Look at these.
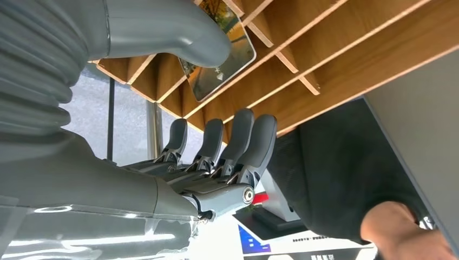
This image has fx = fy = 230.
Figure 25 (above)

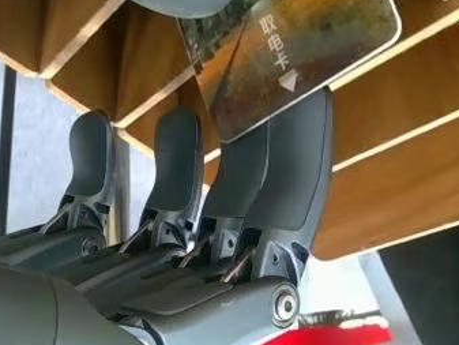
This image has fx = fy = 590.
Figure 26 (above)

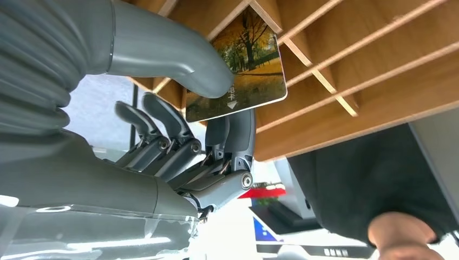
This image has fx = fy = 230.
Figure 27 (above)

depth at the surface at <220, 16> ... 4.3 inches.
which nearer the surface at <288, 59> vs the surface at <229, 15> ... The surface at <229, 15>.
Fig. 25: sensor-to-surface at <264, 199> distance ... 45.4 inches.
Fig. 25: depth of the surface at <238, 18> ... 4.7 inches.
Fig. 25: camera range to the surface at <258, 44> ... 5.6 inches.
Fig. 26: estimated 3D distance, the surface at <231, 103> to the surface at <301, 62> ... 0.9 inches.
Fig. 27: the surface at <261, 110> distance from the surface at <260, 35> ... 2.7 inches.
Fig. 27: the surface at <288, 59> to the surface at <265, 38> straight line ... 1.1 inches.
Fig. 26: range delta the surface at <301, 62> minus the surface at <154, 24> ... -1.9 inches.
